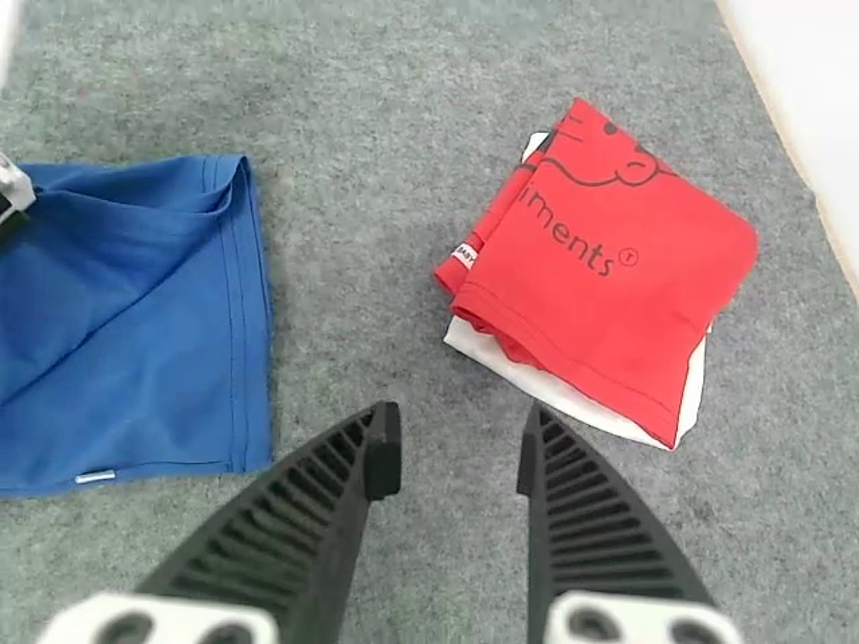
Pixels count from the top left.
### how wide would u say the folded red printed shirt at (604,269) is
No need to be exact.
Around 169 mm

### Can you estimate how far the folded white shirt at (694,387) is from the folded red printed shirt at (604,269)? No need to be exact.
Around 95 mm

